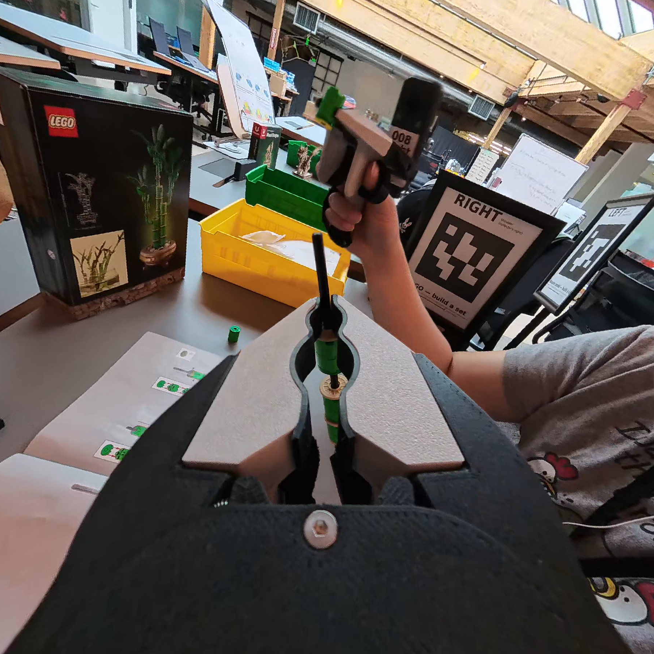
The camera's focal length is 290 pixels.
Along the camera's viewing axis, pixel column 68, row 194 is 315 mm out.
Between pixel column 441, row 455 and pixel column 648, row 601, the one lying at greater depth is pixel column 648, row 601.
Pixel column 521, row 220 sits 554 mm from the camera.
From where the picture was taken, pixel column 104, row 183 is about 341 mm away.
